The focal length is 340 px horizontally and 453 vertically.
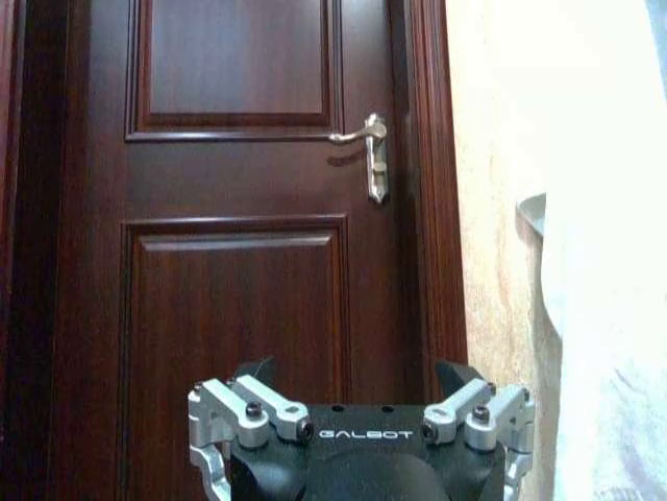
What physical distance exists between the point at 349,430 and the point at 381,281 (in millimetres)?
547

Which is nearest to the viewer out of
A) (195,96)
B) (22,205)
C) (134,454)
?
(22,205)

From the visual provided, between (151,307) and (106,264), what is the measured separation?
100 mm

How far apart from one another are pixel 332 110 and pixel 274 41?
16.1cm

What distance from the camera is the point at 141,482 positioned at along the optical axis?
59.6 cm

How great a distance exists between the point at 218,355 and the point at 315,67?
0.467 meters

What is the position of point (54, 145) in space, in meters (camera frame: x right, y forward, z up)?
(-0.511, 0.607, 0.144)

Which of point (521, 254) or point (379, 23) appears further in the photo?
point (379, 23)

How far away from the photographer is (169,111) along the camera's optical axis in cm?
66.2

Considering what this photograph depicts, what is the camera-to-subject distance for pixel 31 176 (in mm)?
558

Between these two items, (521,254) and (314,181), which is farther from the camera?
(314,181)

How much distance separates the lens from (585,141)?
638 millimetres

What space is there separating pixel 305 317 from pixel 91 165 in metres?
0.454

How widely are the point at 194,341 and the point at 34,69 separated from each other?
1.427ft

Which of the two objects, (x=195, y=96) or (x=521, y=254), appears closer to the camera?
(x=521, y=254)

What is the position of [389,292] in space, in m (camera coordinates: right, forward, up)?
(0.097, 0.669, -0.057)

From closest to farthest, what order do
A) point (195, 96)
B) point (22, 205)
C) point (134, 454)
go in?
point (22, 205)
point (134, 454)
point (195, 96)

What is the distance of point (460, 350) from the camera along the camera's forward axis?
1.818 ft

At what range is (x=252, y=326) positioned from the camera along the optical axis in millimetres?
641

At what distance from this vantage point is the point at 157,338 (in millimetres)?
620

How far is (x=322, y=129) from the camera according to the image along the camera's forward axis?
690mm

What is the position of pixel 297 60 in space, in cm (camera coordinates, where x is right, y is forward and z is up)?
(-8.6, 70.0, 29.8)

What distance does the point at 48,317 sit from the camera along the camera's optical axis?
584 mm
